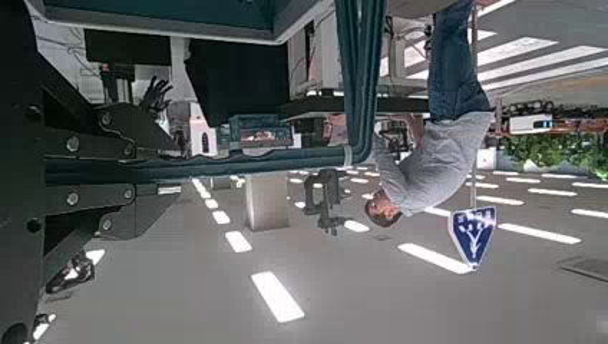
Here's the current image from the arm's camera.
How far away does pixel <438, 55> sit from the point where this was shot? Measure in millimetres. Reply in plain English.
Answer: Pixel <438, 55> appears at a camera distance of 1644 millimetres.
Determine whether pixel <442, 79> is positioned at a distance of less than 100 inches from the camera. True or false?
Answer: True.
